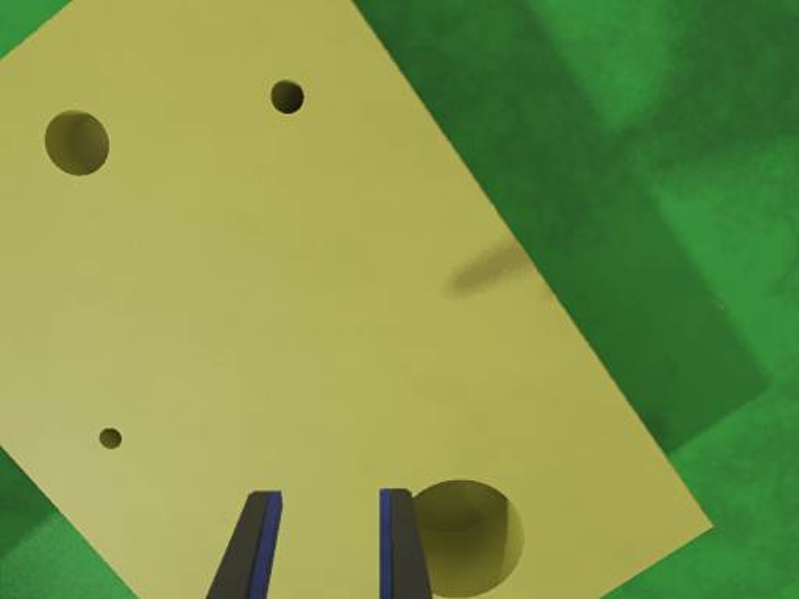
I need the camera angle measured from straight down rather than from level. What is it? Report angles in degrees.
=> about 11 deg
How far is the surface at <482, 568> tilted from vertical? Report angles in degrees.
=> about 0 deg
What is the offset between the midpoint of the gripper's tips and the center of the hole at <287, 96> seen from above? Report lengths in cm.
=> about 7.9 cm
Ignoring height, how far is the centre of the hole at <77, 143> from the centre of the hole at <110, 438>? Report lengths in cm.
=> about 7.5 cm
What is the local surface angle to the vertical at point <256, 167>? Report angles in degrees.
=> about 90 deg
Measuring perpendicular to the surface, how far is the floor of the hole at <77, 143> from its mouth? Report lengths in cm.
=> about 1.4 cm
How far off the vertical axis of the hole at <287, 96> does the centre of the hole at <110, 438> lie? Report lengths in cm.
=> about 9.8 cm
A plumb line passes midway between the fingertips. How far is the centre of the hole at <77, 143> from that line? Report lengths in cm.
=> about 9.2 cm
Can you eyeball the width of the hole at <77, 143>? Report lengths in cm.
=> about 1.5 cm
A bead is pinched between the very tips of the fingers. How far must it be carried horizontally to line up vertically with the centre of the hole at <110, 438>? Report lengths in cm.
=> about 6.2 cm
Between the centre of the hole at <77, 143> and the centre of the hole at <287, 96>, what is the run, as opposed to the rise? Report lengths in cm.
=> about 5.1 cm
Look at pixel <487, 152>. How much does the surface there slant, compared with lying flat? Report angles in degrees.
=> about 0 deg
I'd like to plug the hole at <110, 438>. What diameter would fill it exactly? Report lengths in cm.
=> about 0.6 cm
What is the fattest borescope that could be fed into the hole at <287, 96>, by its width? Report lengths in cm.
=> about 0.8 cm
